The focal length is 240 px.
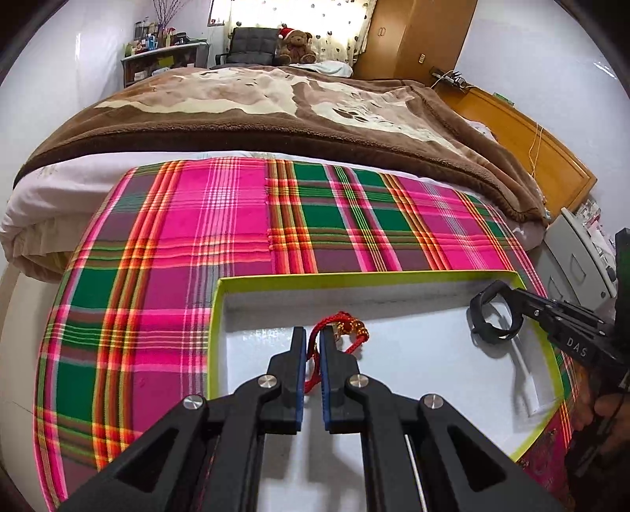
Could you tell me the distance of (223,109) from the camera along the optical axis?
488mm

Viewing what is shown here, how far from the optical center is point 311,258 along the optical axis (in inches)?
7.29

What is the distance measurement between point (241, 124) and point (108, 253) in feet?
0.994

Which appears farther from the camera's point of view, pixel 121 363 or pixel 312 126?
pixel 312 126

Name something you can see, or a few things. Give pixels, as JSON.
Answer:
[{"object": "grey cabinet", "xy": [575, 252]}, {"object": "brown blanket", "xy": [276, 114]}]

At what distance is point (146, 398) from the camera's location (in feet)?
0.324

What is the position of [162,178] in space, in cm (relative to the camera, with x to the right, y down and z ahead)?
(-15.8, -9.8, 20.9)

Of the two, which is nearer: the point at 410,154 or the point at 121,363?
the point at 121,363

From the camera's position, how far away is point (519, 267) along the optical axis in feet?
0.828

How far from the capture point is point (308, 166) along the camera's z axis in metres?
0.264

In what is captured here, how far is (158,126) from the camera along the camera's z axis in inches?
11.91

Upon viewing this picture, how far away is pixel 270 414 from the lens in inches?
2.43

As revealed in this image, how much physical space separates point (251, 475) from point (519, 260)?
1.314 ft

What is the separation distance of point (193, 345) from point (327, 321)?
8.2 centimetres

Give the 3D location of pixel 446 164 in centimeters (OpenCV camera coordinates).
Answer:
(29.4, -23.2, 42.9)

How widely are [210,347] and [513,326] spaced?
234 millimetres

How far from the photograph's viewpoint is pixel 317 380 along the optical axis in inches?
4.75

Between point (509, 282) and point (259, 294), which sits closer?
point (259, 294)
